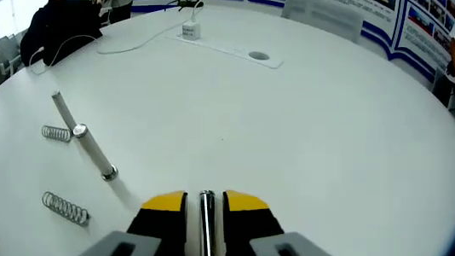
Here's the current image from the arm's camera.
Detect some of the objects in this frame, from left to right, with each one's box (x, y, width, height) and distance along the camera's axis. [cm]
metal coil spring: [42, 125, 30, 18]; 16.8 cm
silver metal rod: [52, 90, 24, 41]; 14.1 cm
silver metal rod: [72, 124, 46, 57]; 10.0 cm
white power adapter: [182, 1, 20, 40]; 37.5 cm

